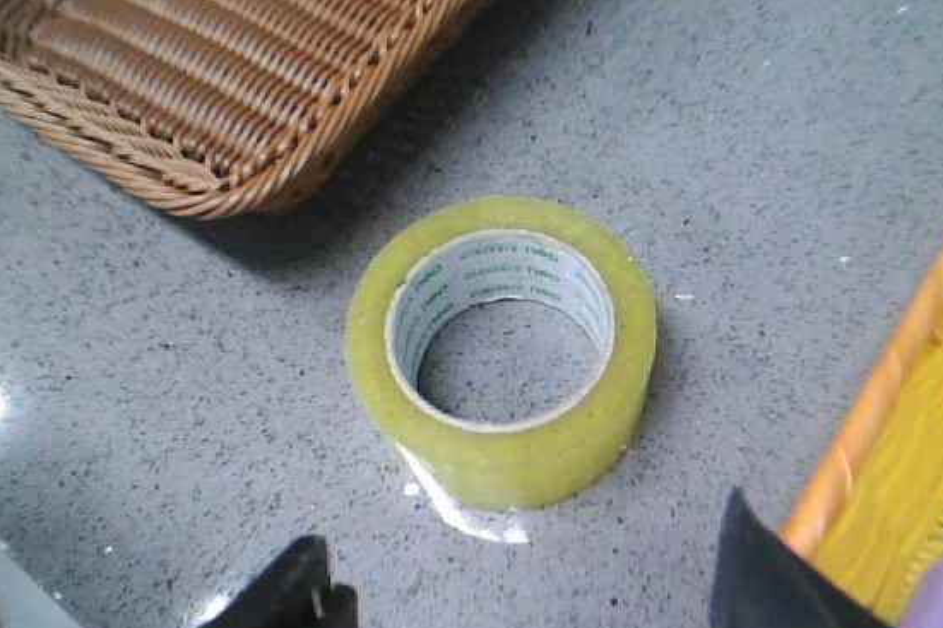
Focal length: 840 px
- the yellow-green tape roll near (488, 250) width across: 12 cm
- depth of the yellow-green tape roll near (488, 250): 32 cm
